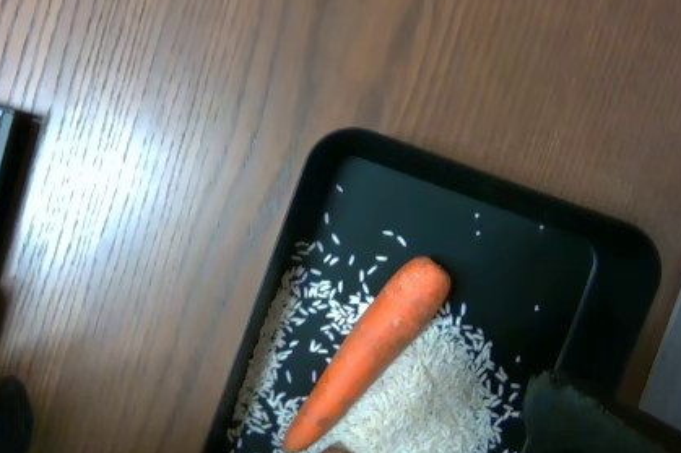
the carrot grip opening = 0.026 metres
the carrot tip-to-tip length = 0.136 metres
